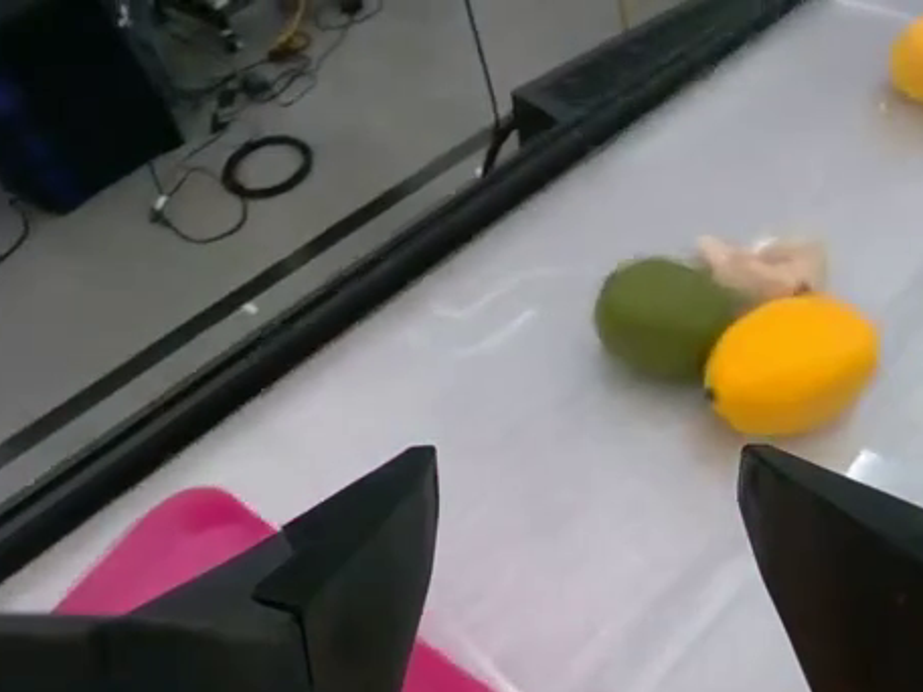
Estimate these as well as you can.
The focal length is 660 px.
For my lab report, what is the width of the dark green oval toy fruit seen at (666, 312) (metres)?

0.051

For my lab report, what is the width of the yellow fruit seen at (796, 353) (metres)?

0.066

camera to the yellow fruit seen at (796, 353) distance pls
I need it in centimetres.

24.1

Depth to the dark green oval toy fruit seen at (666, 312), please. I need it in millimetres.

266

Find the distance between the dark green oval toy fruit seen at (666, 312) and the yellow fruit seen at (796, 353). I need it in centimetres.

5.2

